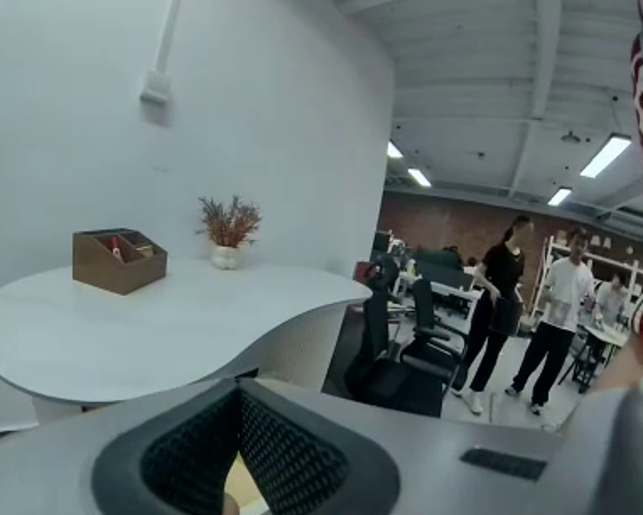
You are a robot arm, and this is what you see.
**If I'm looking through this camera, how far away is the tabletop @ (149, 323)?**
36.7 cm.

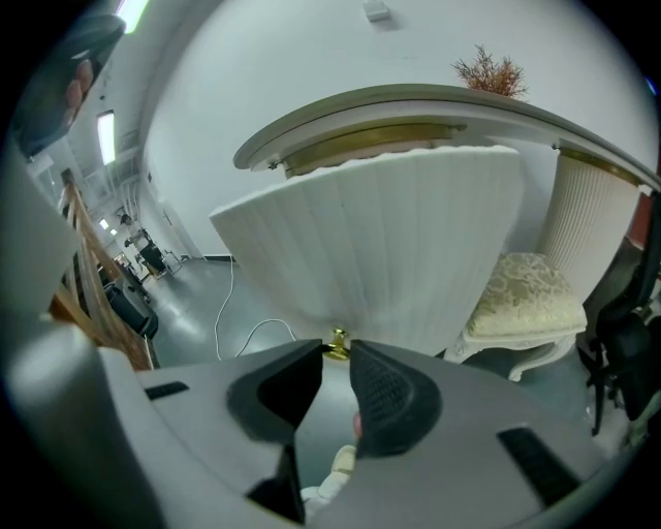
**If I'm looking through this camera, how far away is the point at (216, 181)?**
102.3 cm.

